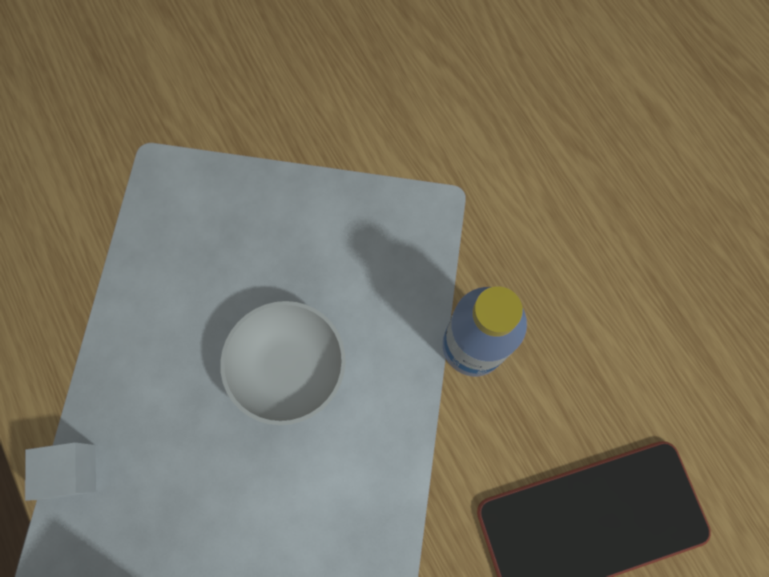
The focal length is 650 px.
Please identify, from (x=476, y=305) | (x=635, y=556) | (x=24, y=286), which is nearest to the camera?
(x=476, y=305)

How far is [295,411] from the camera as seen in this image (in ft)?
1.619

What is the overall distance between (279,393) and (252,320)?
2.39 inches

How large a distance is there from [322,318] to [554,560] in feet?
0.802

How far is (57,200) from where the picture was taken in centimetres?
55.6

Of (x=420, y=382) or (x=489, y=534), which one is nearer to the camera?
(x=489, y=534)

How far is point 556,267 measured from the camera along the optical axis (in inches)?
21.35

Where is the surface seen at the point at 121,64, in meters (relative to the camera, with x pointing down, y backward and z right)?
(-0.203, -0.594, -0.239)

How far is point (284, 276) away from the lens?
1.765ft

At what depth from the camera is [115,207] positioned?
555mm

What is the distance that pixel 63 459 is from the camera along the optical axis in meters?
0.462

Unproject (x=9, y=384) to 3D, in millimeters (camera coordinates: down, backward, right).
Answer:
(75, -512, -294)

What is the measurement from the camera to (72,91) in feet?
1.922

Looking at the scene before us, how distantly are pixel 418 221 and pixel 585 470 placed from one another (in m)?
0.237

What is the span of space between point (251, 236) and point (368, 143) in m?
0.131

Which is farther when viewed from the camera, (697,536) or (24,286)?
(24,286)

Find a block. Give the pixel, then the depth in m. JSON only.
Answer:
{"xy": [60, 471], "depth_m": 0.460}

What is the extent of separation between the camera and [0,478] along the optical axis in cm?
135.3
